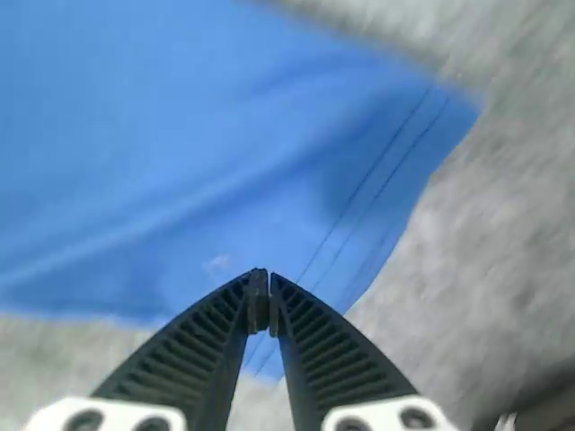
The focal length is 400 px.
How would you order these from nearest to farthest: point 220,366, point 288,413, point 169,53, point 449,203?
point 220,366 → point 169,53 → point 449,203 → point 288,413

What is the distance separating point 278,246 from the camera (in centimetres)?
18.3

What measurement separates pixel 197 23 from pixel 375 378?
0.435 feet

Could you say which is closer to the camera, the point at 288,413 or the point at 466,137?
the point at 466,137

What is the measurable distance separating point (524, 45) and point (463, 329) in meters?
0.129

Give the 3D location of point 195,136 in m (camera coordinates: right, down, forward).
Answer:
(-0.041, -0.032, 0.164)

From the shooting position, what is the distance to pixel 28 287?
19.4cm

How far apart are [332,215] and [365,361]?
91 millimetres

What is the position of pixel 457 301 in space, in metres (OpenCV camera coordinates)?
(0.077, 0.041, 0.194)

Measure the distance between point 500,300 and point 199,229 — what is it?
145mm

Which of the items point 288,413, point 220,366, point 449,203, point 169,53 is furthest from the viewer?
point 288,413

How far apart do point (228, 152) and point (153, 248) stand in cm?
5.8

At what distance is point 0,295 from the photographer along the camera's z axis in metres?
0.196

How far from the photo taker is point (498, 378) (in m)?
0.213

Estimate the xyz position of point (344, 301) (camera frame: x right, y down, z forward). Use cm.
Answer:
(2.3, 4.1, 19.5)

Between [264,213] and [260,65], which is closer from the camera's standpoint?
[260,65]

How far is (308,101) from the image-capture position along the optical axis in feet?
0.518

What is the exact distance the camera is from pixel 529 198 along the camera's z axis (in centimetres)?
17.2

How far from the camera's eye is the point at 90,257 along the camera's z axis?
18.7 centimetres

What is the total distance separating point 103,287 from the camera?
7.61 inches

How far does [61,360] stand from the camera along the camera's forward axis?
0.697ft

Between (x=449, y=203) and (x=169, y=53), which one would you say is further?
(x=449, y=203)

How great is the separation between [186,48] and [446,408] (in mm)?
220
